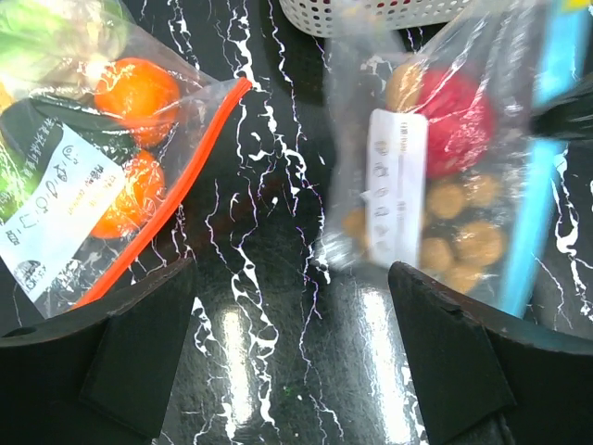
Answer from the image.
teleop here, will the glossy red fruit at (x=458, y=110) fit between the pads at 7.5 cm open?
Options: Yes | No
Yes
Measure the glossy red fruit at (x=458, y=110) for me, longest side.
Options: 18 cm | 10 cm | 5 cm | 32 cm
5 cm
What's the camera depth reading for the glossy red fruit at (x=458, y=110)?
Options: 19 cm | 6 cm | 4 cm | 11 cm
19 cm
